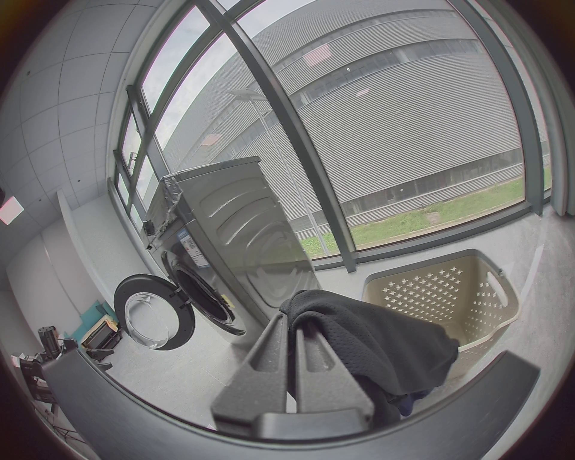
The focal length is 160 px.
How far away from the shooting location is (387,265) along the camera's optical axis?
2.790ft

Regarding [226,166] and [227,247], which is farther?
[226,166]

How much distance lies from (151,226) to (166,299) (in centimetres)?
40.7

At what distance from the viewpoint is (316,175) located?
78.0 centimetres

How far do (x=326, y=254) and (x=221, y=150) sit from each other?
1160 millimetres

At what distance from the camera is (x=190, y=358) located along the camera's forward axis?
78.8 centimetres

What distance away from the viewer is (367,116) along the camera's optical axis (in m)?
0.664

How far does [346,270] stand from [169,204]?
1.043 m

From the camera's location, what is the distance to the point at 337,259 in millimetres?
1106

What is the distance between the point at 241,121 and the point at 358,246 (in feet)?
3.939

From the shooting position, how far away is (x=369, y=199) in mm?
878

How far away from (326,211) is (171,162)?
172.4cm

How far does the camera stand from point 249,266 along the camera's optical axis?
43.1 centimetres

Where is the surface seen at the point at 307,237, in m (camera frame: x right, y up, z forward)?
(0.147, -0.063, 1.166)

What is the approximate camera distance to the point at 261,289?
17.40 inches

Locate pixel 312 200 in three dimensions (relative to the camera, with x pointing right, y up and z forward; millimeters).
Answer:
(158, 189, 1006)

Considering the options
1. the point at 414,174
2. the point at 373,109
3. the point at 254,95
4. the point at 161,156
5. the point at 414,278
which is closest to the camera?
the point at 414,278

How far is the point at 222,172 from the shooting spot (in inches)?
16.97

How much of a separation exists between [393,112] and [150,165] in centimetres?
250.7

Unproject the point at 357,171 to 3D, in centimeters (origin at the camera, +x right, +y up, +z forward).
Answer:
(40.4, 33.6, 83.0)

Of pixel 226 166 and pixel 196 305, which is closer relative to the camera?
pixel 226 166

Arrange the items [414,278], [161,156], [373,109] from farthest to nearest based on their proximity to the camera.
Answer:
[161,156] > [373,109] > [414,278]

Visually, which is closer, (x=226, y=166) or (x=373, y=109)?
(x=226, y=166)
